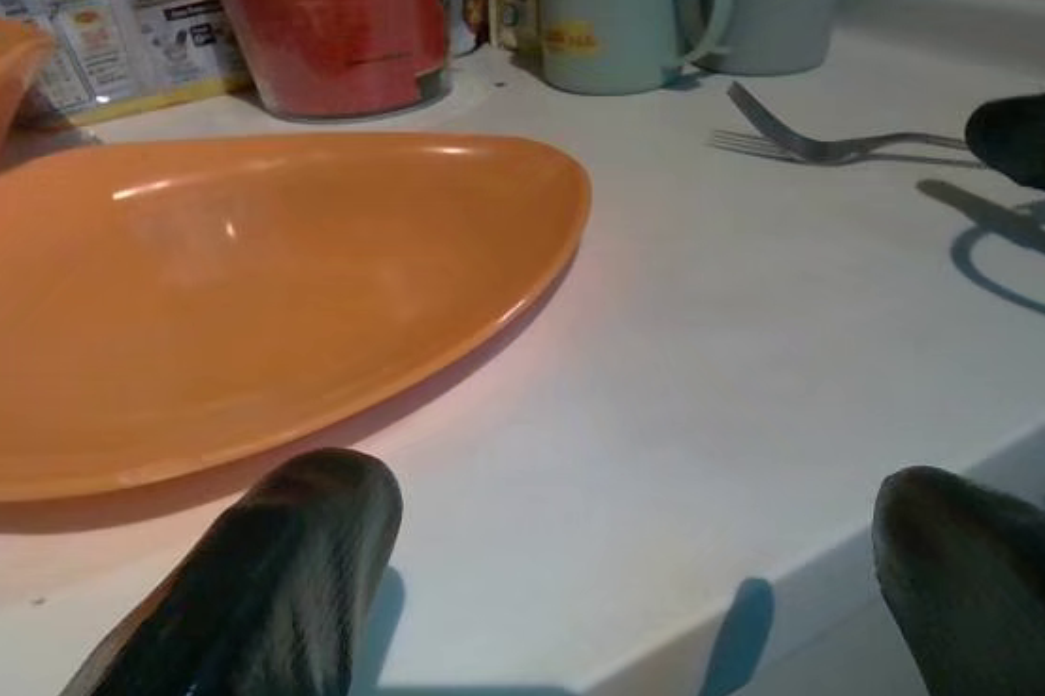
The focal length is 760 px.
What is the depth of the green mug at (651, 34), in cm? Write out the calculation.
Real span ≈ 9.8 cm
Edge pixels: (542, 34), (723, 34)
Span in pixels = 723 - 542 = 181 px
Depth = focal length * real span / span in pixels = 760 * 9.8 / 181 = 41.1 cm
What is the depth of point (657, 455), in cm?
18.2
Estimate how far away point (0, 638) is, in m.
0.15
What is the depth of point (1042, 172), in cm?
24.5
